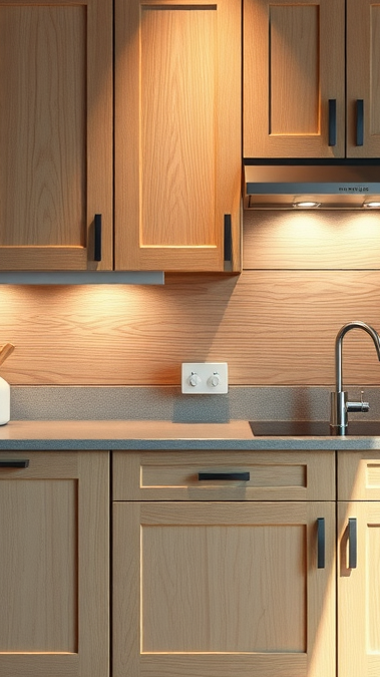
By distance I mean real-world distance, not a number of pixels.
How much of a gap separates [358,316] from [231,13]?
3.67ft

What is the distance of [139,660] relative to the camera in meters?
2.75

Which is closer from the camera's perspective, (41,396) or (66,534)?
(66,534)

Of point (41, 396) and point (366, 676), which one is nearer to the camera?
point (366, 676)

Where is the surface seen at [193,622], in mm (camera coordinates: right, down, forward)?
(9, 834, 2740)

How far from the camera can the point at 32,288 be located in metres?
3.29

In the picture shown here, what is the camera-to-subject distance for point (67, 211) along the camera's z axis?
2.99 meters

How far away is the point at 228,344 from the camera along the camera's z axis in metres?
3.29

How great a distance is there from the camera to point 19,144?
2.98m

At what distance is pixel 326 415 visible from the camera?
3272mm

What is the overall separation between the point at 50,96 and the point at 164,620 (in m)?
1.67

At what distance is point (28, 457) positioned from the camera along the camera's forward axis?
108 inches

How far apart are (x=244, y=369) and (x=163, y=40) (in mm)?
1149

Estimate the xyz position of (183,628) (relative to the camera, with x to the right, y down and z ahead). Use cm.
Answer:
(-2, 85, 274)

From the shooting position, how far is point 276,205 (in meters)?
3.15

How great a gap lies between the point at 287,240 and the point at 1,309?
3.42 ft

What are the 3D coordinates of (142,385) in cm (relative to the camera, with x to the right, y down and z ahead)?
(-17, 17, 328)

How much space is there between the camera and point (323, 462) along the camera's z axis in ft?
8.97

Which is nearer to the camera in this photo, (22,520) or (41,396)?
(22,520)

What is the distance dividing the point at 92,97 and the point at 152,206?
1.30ft

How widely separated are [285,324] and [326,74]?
868mm
